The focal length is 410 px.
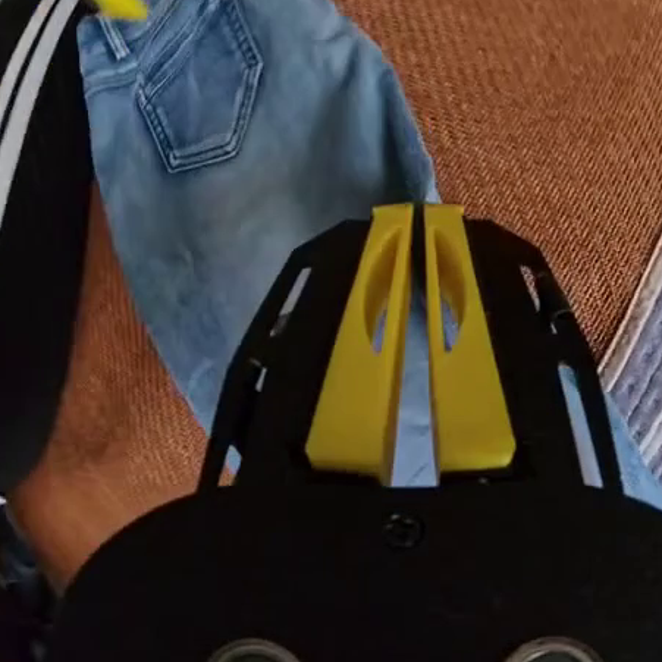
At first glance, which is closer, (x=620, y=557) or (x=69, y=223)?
(x=620, y=557)

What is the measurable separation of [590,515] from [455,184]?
26.8 centimetres

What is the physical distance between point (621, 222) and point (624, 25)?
16.9cm

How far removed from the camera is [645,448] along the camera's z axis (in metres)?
0.23

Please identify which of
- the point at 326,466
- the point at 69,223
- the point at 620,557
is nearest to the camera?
the point at 620,557

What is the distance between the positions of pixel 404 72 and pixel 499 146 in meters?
0.10

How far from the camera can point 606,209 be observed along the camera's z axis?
0.23 m

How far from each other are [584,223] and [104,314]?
0.47m

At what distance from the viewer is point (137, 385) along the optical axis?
16.27 inches

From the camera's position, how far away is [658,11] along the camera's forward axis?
0.19 metres

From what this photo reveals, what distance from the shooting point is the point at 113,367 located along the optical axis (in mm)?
431

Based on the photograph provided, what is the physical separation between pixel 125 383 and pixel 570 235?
434 mm

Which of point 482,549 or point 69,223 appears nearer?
point 482,549

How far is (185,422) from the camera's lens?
385 mm

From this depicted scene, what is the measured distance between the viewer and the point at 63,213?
0.41 m

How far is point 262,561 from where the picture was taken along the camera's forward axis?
0.180 ft

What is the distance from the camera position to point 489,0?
25.0 centimetres

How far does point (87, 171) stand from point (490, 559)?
51.8 cm

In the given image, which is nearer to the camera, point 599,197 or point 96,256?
point 599,197

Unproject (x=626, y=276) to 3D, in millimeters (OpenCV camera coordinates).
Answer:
(193, -27, 226)

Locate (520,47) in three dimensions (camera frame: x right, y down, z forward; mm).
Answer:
(141, -217, 243)

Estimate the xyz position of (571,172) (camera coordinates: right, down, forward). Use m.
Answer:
(0.165, -0.105, 0.236)

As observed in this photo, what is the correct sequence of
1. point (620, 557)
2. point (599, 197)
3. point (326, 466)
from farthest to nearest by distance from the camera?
point (599, 197), point (326, 466), point (620, 557)
